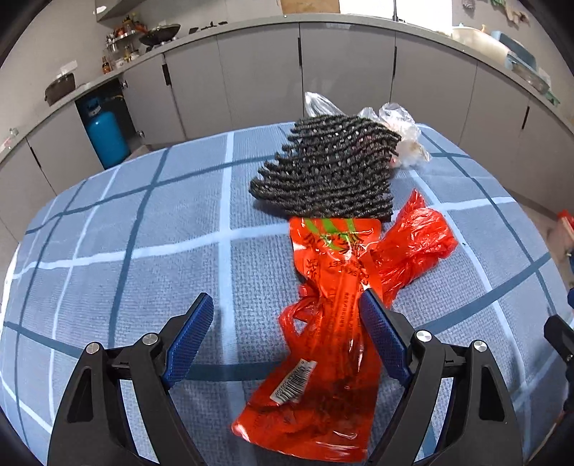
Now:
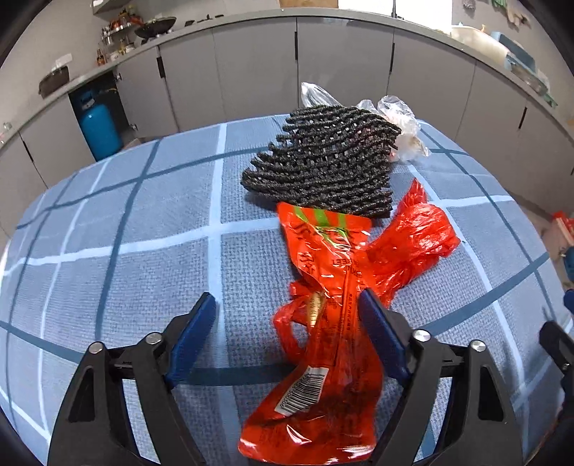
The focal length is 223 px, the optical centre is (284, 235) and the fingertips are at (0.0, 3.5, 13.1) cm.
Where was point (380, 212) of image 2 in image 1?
[381, 216]
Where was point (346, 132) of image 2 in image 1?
[348, 140]
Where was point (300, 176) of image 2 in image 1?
[304, 183]
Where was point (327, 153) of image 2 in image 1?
[330, 161]
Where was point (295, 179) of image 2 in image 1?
[300, 186]
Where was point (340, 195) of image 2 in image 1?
[343, 201]
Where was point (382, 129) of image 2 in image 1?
[383, 137]
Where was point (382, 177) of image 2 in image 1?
[383, 184]
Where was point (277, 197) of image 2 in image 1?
[283, 204]
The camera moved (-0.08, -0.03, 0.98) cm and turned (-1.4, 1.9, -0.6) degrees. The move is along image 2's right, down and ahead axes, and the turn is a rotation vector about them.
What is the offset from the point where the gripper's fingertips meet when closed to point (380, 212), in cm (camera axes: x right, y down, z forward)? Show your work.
Same point in image 1: (381, 216)
Lens distortion: small
With the camera's turn undone = (381, 216) rotated by (1.4, -1.9, 0.6) degrees = (373, 212)
Shift in x = 373 - 380 = -7 px, too small to triangulate
Estimated depth ≈ 15.1 cm
Right of the camera ≈ 7.0 cm
Down from the camera ≈ -1.7 cm
From the fingertips = (right, down, depth) - fingertips = (7.0, -1.7, 15.1) - (0.0, 3.5, 13.1) = (7.0, -5.2, 2.0) cm
Between the fingers? no
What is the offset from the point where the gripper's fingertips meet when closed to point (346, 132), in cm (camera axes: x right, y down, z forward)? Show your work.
Same point in image 1: (348, 140)
Lens distortion: too large to triangulate
Estimated depth ≈ 16.3 cm
Right of the camera ≈ 5.1 cm
Down from the camera ≈ -8.4 cm
From the fingertips = (right, down, depth) - fingertips = (5.1, -8.4, 16.3) - (0.0, 3.5, 13.1) = (5.1, -11.9, 3.2) cm
Between the fingers? no
